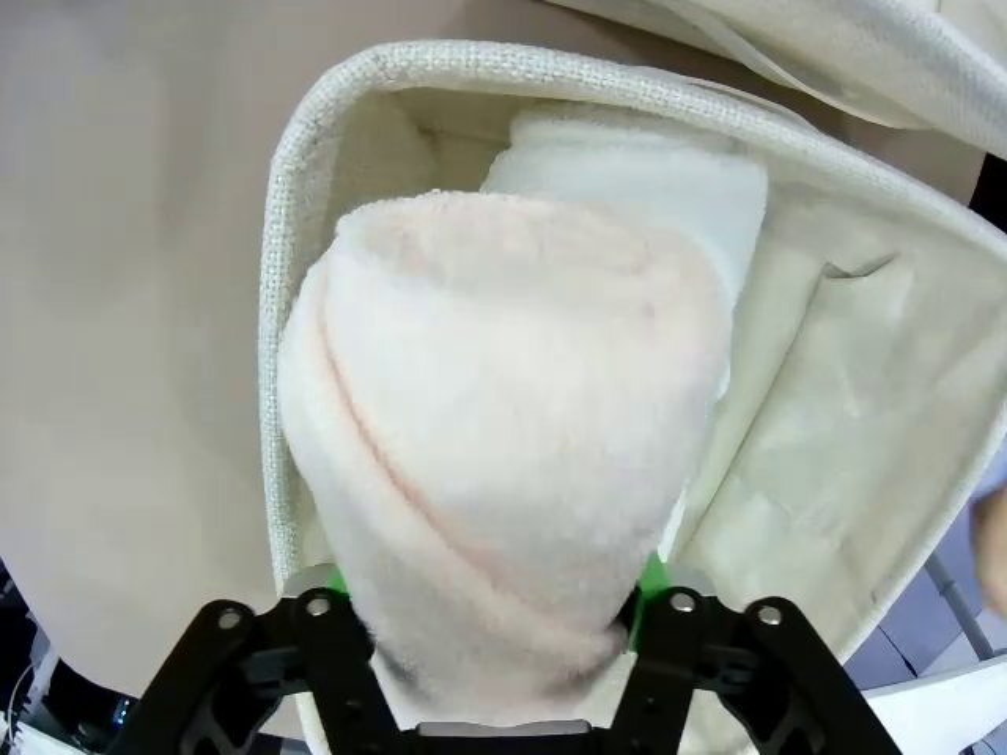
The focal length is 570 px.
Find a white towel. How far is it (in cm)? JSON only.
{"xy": [501, 362], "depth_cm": 8.5}
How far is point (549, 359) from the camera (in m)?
0.085
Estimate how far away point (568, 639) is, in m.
0.100
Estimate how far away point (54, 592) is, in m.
0.339
